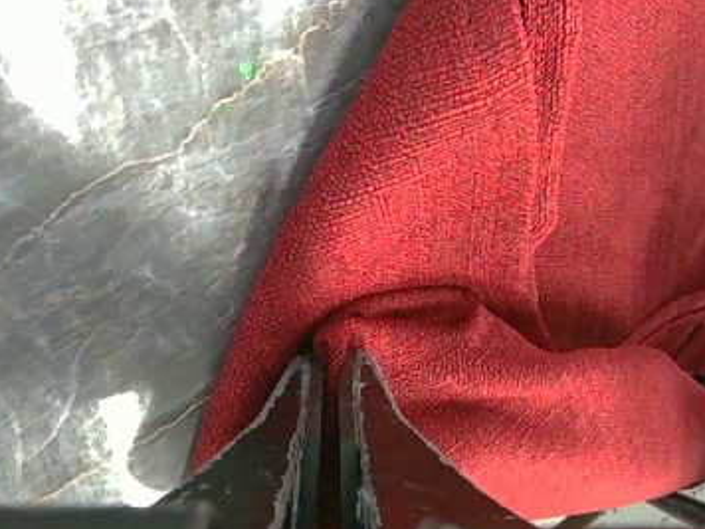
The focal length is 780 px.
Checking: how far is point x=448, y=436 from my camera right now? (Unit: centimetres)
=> It's 16.9 cm away.
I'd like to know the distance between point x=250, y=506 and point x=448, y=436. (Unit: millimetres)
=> Looks like 98 mm.
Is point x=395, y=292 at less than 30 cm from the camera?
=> yes
